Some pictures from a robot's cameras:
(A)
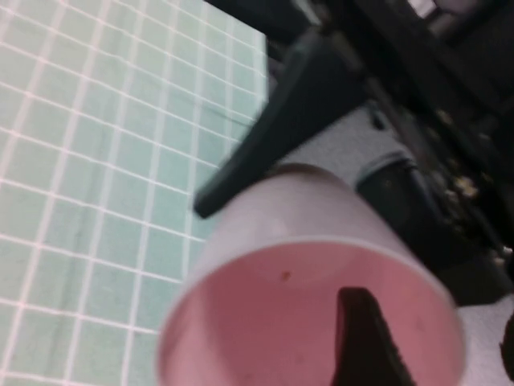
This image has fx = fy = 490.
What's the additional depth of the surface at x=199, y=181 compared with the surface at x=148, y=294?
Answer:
7.6cm.
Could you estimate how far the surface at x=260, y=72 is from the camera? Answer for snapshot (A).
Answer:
52.1cm.
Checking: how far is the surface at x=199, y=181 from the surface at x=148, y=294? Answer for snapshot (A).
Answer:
11.1cm.
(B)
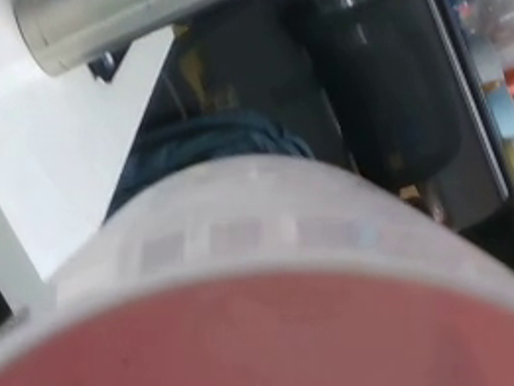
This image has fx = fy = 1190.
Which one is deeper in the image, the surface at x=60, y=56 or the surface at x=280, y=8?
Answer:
The surface at x=280, y=8.
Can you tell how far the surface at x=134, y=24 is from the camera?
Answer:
90.0cm.
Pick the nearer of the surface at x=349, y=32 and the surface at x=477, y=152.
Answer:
The surface at x=349, y=32.
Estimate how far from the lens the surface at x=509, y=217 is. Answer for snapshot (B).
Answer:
240.0cm.
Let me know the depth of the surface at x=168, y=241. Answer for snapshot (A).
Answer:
35.5cm.
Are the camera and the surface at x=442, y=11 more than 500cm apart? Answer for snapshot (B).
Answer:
No.
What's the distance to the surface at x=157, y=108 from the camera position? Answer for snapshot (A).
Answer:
41.8cm.
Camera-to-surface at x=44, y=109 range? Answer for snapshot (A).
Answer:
35.1cm.
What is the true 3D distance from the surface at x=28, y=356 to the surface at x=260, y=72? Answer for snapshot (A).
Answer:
36.0cm.
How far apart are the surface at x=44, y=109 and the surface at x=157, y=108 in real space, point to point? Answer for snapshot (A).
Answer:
9.4cm.
